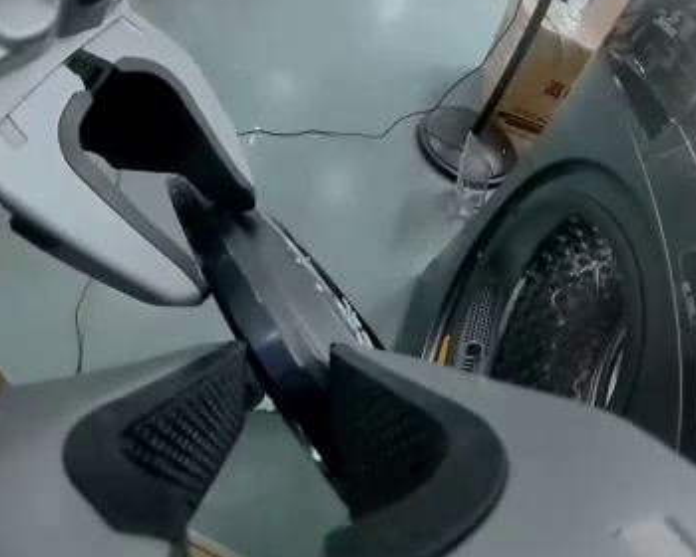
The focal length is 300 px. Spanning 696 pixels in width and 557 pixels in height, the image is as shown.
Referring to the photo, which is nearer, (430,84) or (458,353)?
(458,353)

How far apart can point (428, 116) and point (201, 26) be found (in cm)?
143.1

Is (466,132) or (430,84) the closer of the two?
(466,132)

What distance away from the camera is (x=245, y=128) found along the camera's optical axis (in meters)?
1.000

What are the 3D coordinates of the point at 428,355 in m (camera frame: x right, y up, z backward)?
(0.152, -0.146, -0.584)

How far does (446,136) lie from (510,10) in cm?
66.6

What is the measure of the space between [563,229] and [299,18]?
1.773 metres

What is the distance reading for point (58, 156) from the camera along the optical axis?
6.1cm

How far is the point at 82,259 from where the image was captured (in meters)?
0.075

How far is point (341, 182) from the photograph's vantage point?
0.969 m

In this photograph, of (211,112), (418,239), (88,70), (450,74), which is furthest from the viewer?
(450,74)

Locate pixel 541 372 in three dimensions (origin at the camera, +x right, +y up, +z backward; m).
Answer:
(0.263, -0.136, -0.396)

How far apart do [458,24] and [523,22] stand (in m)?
0.980

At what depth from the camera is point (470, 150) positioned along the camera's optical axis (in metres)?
0.855

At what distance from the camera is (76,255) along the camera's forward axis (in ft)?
0.239

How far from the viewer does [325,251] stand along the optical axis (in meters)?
0.889

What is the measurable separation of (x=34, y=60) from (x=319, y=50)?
1571mm

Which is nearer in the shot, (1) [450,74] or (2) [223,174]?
(2) [223,174]

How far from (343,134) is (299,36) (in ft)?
2.578

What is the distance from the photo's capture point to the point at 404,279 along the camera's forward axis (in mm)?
887

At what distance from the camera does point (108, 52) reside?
71 millimetres

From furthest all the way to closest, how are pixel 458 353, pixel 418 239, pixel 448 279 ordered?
pixel 418 239, pixel 448 279, pixel 458 353

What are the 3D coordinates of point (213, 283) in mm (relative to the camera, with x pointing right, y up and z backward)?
(-56, -4, -121)
